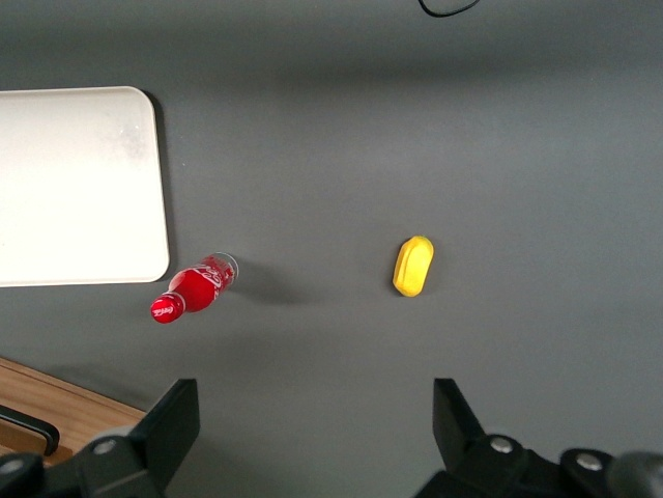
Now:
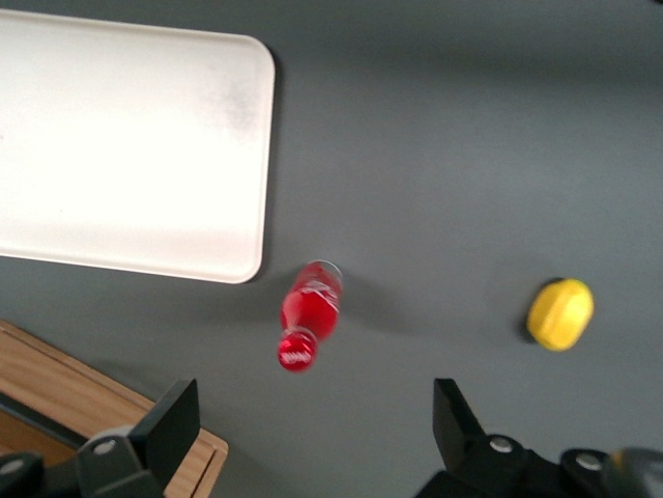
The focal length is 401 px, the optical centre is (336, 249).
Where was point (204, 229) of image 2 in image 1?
[121, 242]
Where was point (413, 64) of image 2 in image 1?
[260, 88]
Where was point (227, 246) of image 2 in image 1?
[141, 253]
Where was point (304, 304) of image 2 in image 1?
[182, 279]
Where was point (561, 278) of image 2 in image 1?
[410, 237]
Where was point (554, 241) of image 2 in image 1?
[400, 208]
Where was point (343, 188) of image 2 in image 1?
[224, 192]
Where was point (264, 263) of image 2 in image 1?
[173, 262]
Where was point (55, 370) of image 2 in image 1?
[11, 377]
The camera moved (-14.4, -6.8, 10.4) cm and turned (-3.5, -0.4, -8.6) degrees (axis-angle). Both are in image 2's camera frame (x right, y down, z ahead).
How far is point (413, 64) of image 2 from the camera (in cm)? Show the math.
Same point in image 1: (260, 88)
Lens distortion: small
Corrected for the turn = (260, 88) rotated by (3.5, 0.4, 8.6) degrees = (288, 49)
Shift in x = 288 - 413 = -125 px
Pixels from centre = 288 - 336 = -48 px
Depth = (focal length · move right - pixels from centre · move ahead) / shift = (401 · (-14.4) - (-48) · 10.4) / (-125) = (-5774.4 - (-499.2)) / (-125) = -5275.2 / (-125) = 42.2 cm
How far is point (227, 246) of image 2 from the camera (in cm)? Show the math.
Same point in image 1: (141, 253)
Lens distortion: small
Corrected for the turn = (141, 253) rotated by (3.5, 0.4, 8.6) degrees = (147, 200)
Shift in x = 147 - 227 = -80 px
Pixels from centre = 147 - 336 = -189 px
Depth = (focal length · move right - pixels from centre · move ahead) / shift = (401 · (-14.4) - (-189) · 10.4) / (-80) = (-5774.4 - (-1965.6)) / (-80) = -3808.8 / (-80) = 47.6 cm
